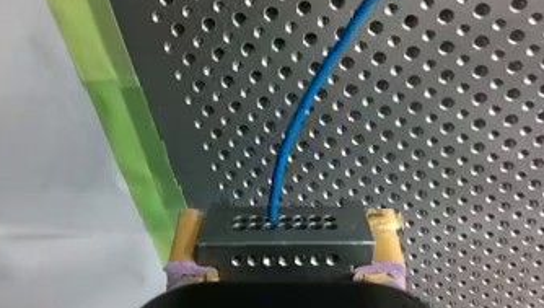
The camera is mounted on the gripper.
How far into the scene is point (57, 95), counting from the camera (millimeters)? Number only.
337
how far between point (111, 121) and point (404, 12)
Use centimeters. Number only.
21.5
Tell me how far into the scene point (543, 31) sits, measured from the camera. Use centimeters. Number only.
28.7
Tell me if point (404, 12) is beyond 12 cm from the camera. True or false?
True
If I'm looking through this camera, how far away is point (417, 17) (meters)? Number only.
0.291
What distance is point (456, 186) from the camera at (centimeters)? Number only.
36.3
